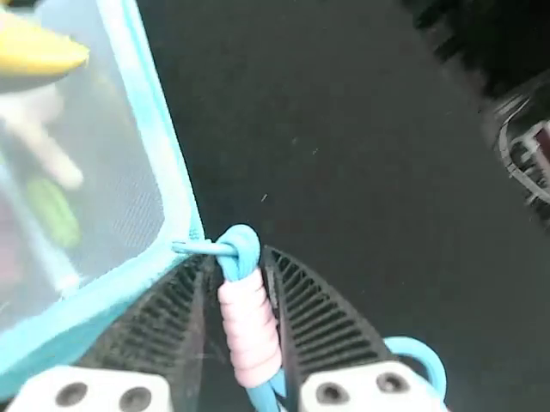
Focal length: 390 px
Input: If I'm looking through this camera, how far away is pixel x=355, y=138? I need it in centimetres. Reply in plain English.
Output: From the lens, pixel x=355, y=138 is about 36.0 cm away.
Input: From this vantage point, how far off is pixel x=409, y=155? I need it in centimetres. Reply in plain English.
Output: The range from the camera to pixel x=409, y=155 is 37.6 cm.
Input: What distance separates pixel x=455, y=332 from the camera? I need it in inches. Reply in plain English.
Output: The camera sees pixel x=455, y=332 at a depth of 13.4 in.
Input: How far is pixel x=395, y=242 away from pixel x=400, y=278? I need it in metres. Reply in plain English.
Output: The distance from pixel x=395, y=242 to pixel x=400, y=278 is 0.031 m.
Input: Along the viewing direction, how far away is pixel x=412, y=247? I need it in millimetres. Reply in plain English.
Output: Pixel x=412, y=247 is at a depth of 349 mm.
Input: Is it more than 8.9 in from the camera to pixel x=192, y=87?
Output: yes
